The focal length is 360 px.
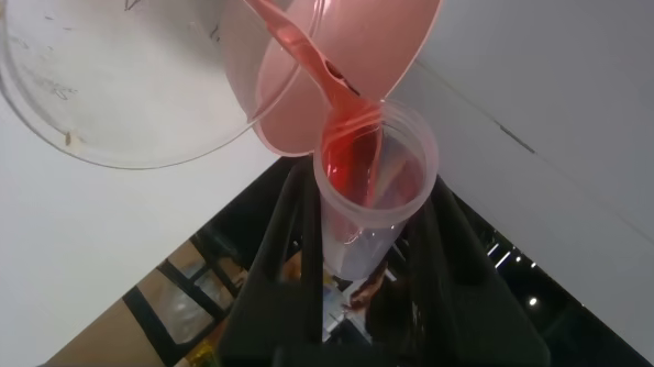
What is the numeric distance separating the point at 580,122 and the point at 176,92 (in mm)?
316

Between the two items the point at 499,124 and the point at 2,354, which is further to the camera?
the point at 499,124

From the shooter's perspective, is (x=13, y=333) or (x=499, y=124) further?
(x=499, y=124)

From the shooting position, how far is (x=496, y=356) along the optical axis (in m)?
0.063

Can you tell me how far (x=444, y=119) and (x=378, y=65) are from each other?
0.240 meters

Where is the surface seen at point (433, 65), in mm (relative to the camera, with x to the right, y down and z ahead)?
(121, -134, 404)

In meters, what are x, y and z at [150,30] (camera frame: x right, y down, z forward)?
(-0.092, -0.080, 0.186)

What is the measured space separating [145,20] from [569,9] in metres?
0.261

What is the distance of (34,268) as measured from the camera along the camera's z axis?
249mm

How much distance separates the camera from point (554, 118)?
31.5 centimetres

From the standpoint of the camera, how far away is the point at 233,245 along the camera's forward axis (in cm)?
85.3

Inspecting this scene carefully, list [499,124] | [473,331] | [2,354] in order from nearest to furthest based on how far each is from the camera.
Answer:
[473,331] < [2,354] < [499,124]

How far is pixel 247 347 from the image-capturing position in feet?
0.219

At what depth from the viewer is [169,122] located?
242 millimetres

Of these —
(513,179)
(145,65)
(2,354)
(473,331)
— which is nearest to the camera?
(473,331)

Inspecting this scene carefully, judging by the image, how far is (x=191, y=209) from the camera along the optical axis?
0.341 m

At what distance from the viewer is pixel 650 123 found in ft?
0.807

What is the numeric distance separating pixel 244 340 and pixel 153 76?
187mm

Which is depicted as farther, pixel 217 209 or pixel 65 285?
pixel 217 209

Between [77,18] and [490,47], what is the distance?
30.4 cm

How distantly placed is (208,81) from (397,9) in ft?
0.455

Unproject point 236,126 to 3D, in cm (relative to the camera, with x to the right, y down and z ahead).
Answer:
(-7.5, -4.7, 29.8)

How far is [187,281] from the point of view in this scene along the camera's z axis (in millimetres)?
843
